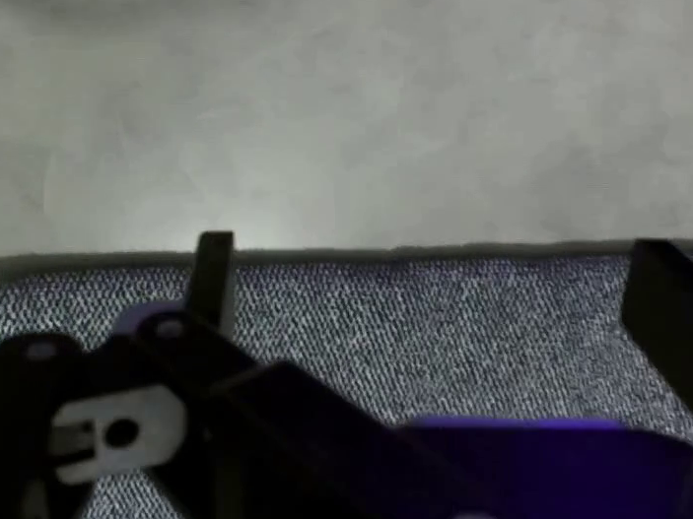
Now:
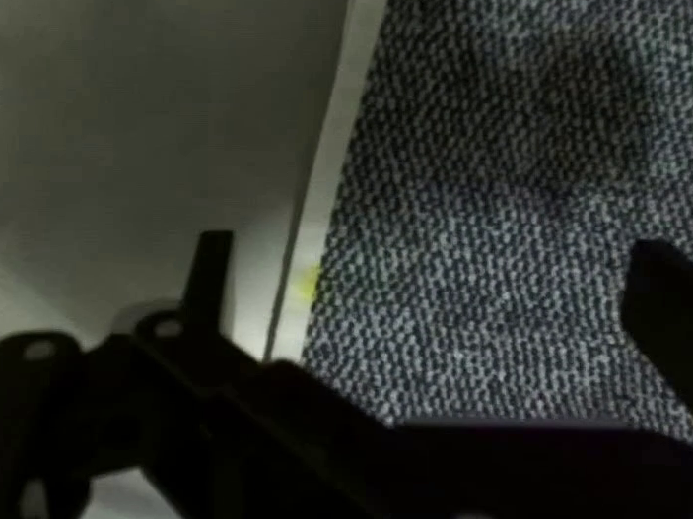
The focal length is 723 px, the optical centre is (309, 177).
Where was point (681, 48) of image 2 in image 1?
hidden
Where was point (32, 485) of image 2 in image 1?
on the gripper
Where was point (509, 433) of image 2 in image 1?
on the gripper
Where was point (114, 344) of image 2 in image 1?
on the gripper
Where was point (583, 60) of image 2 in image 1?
hidden
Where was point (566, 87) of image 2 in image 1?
hidden
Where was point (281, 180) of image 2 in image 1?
out of view
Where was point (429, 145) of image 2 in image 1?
hidden
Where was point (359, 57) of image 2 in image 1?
out of view
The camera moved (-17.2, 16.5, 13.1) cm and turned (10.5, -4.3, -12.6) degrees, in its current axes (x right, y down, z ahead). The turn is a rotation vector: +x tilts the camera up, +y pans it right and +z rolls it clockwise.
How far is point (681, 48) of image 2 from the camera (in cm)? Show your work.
Match in image 1: hidden, so can't triangulate
Estimated depth ~ 20.4 cm
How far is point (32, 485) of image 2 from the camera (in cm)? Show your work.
Match in image 1: it moves with the camera, so can't triangulate
Estimated depth ~ 8.3 cm
